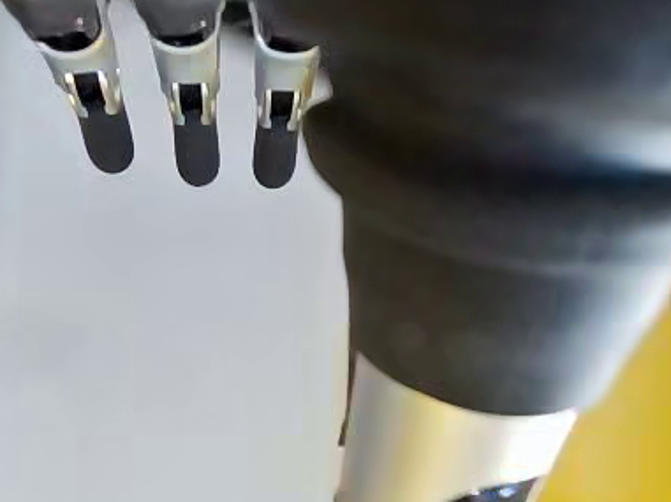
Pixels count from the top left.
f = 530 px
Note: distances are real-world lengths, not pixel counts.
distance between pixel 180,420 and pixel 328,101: 639 millimeters
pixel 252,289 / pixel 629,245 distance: 696 millimeters
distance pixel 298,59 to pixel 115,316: 539 millimeters
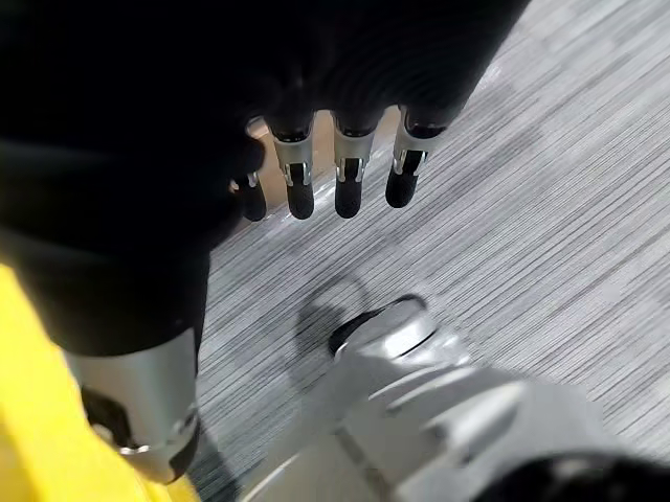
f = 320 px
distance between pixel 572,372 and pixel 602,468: 454 millimeters
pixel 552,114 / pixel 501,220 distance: 215 millimeters
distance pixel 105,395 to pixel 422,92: 100 millimeters
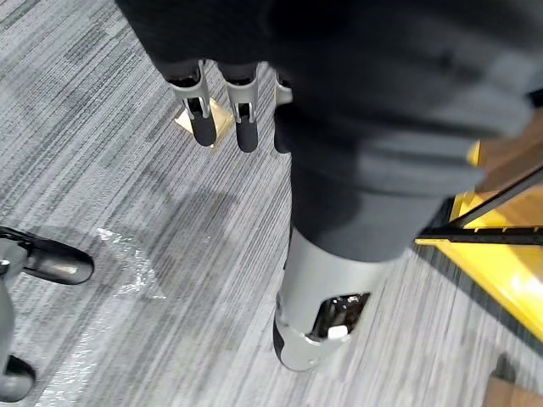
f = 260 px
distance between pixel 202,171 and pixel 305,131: 614 millimeters
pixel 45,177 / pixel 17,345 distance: 325 millimeters
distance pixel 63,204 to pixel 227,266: 363 millimeters
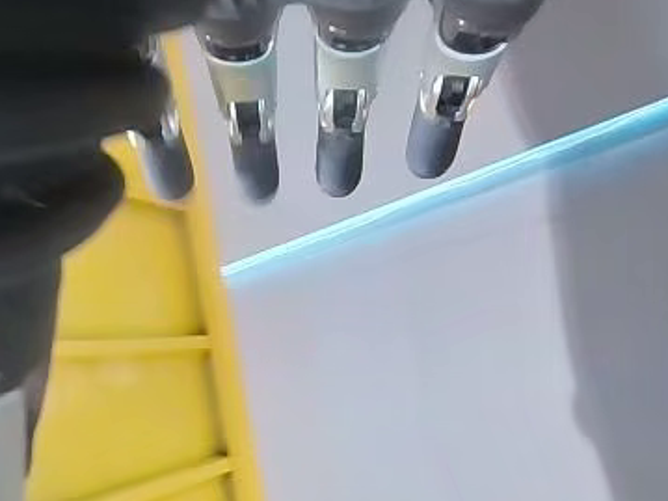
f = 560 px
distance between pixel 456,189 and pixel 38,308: 824 millimeters
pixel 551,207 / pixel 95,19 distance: 810 millimeters
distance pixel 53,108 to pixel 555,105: 839 millimeters
